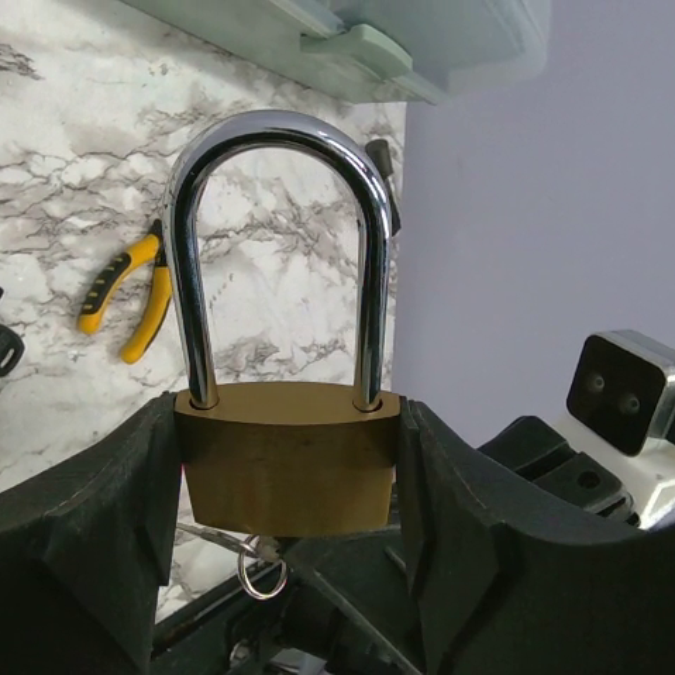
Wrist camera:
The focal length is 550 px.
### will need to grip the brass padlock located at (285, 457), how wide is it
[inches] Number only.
1.8

